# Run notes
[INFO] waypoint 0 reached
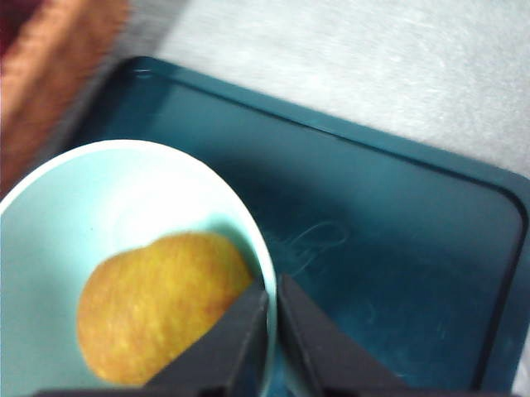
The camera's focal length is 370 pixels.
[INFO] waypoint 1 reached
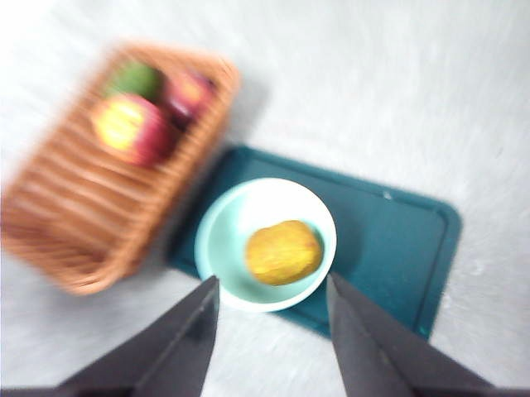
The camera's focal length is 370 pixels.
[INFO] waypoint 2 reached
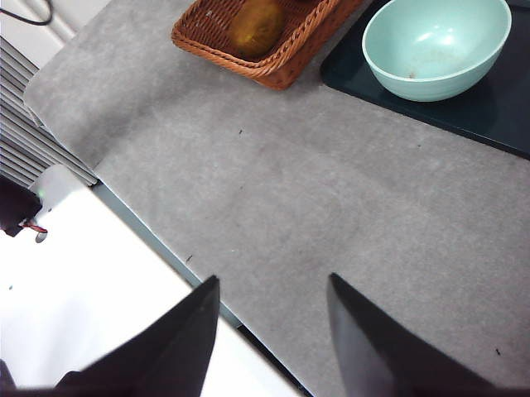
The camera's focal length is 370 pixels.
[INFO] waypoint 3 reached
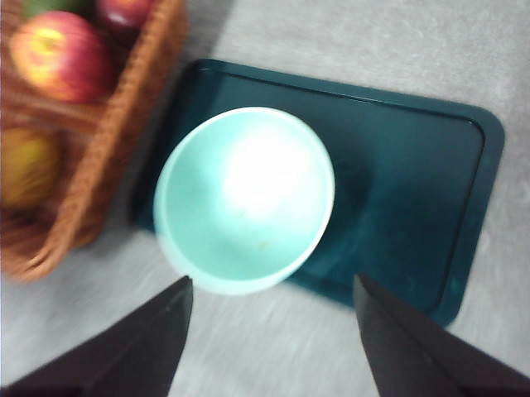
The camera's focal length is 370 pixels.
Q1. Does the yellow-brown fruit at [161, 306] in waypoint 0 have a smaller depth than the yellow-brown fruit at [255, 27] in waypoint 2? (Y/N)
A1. Y.

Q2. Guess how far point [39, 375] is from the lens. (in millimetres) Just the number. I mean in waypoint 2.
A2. 382

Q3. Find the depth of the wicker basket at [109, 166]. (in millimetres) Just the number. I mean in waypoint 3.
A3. 304

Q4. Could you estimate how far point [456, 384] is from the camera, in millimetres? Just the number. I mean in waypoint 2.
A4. 66

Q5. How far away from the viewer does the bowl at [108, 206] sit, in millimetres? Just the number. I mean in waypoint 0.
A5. 165

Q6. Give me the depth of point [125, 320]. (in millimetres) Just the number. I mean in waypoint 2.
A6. 375

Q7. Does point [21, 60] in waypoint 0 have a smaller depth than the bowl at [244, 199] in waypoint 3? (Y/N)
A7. Y.

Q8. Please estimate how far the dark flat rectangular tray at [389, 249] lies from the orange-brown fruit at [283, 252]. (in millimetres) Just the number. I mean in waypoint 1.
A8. 106

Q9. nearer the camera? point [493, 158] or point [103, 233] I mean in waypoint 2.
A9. point [493, 158]

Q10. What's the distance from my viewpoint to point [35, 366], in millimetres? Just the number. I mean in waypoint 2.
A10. 389

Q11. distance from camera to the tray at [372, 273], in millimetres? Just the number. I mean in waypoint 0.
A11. 187

